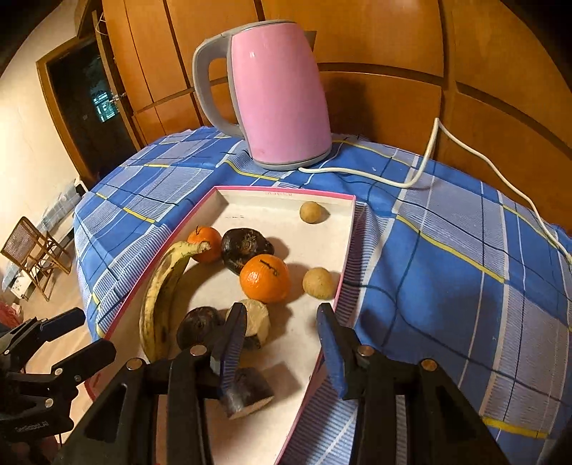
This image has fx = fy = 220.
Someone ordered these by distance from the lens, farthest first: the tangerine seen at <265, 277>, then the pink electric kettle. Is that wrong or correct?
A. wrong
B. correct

A

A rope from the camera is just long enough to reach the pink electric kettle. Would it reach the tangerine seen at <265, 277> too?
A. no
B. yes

B

